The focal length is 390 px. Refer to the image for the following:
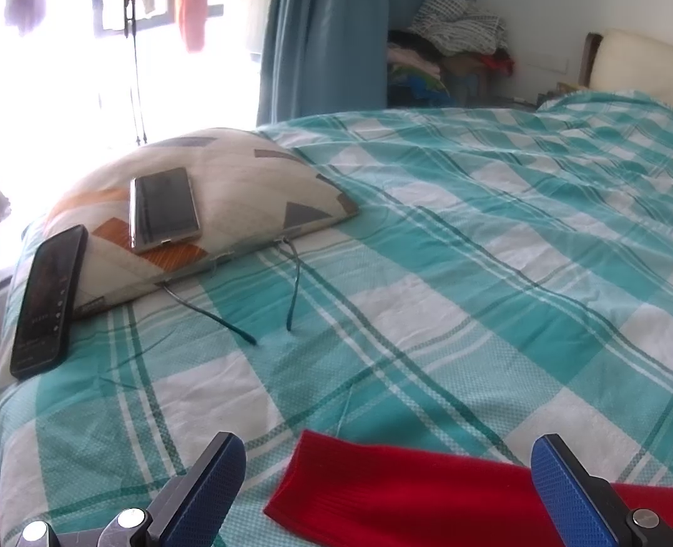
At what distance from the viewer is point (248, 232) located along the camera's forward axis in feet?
1.337

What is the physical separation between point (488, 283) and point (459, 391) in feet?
0.460

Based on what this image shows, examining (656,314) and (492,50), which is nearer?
(656,314)

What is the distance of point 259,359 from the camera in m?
0.276

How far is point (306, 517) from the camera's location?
0.589 ft

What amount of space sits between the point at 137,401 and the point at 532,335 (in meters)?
0.309

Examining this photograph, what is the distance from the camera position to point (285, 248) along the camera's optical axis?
415 mm

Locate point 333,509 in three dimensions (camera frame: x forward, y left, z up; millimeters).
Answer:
(183, 5, -128)

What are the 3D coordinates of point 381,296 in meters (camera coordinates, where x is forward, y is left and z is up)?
(0.335, -0.039, -0.020)

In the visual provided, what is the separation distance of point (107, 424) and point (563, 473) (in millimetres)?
262

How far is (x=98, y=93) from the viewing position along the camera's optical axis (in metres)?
2.116

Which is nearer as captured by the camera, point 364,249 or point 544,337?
point 544,337

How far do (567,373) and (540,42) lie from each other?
80.58 inches

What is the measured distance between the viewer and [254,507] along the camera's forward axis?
0.185 m

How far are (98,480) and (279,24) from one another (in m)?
1.768

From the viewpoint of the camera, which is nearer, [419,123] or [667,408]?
[667,408]

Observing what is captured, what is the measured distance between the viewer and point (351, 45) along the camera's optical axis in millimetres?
1478

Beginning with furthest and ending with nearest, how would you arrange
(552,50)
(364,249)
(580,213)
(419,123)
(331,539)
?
(552,50) > (419,123) > (580,213) > (364,249) > (331,539)

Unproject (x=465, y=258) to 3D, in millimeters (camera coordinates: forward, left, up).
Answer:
(380, -131, 18)

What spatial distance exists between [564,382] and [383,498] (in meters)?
0.160

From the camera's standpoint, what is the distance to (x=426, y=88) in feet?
5.648

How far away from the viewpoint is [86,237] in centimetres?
34.6

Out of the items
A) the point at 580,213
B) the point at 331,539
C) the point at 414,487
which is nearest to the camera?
the point at 331,539
